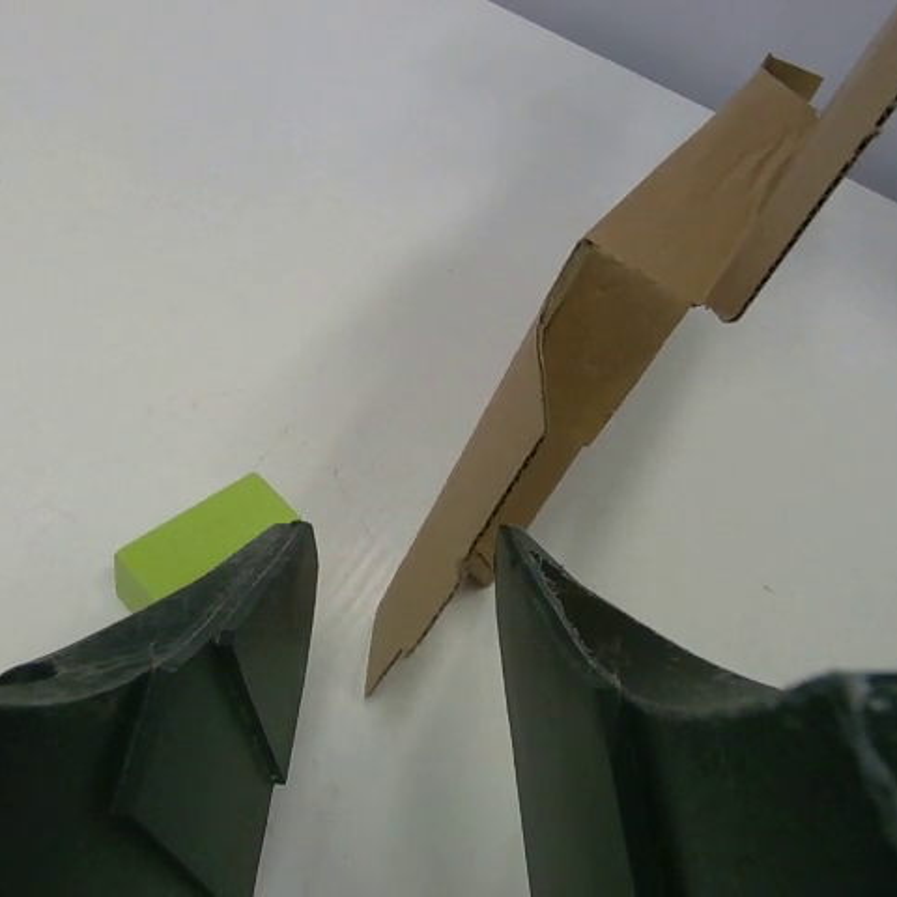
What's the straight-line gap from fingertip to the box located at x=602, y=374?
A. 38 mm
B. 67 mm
B. 67 mm
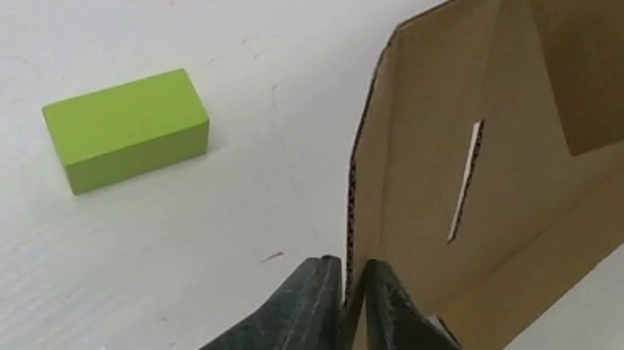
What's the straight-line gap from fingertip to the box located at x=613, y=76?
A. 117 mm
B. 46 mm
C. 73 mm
C. 73 mm
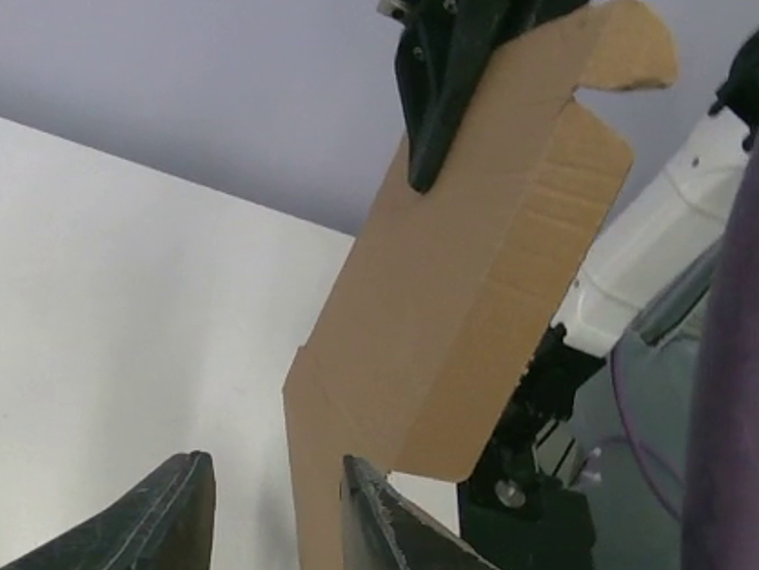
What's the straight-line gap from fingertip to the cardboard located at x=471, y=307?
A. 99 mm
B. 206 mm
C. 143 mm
A. 99 mm
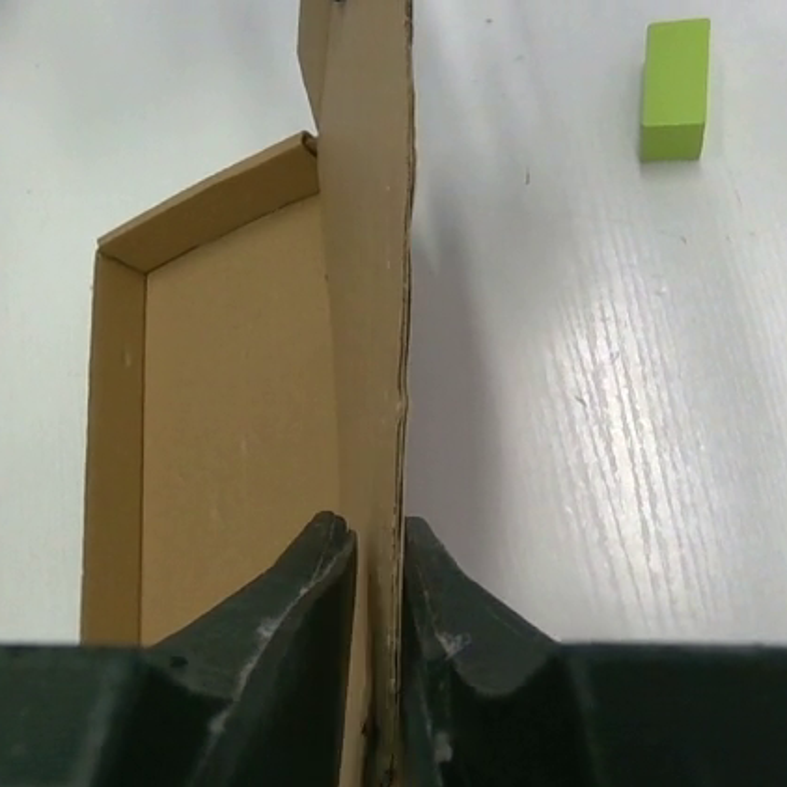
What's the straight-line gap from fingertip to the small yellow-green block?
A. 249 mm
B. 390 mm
A. 249 mm
